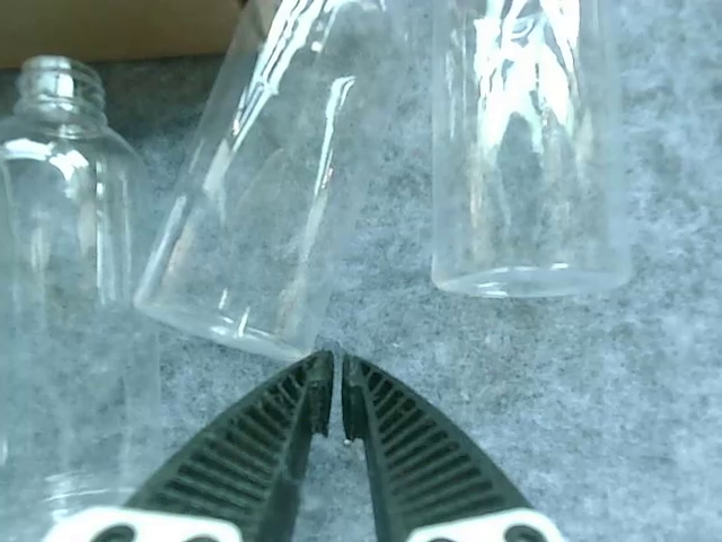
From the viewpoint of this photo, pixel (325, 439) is 5.2 in away.
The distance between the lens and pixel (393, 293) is 5.4 in.
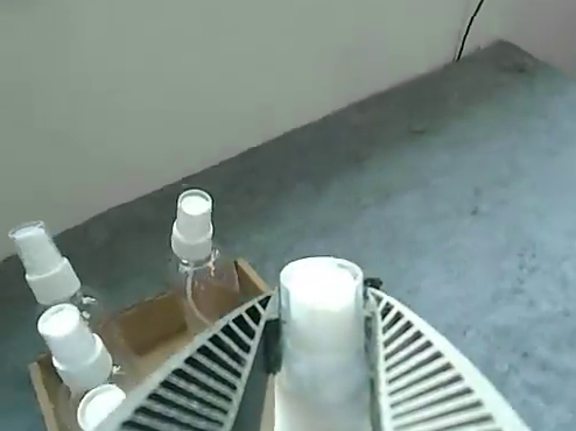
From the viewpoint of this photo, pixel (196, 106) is 19.6 in away.
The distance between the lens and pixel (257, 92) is 20.8 in.
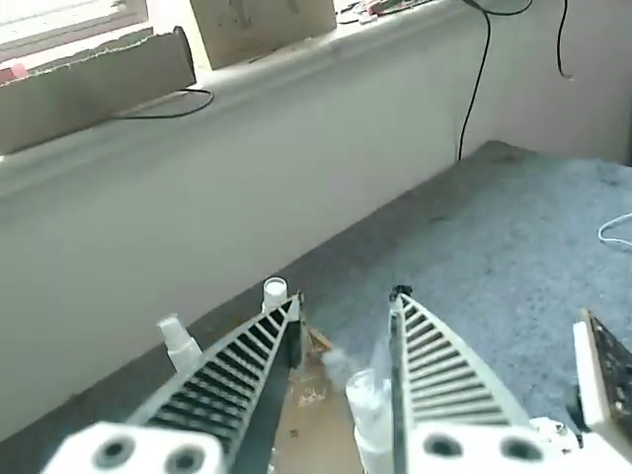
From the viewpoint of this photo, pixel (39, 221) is 16.7 in away.
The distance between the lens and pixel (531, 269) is 19.4 in.
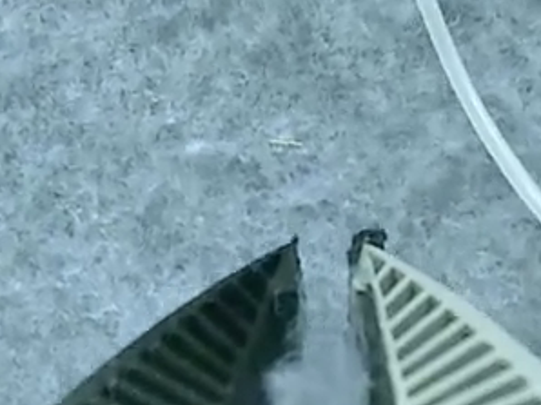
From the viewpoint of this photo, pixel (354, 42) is 5.6 in away.
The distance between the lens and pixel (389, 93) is 5.5 in.
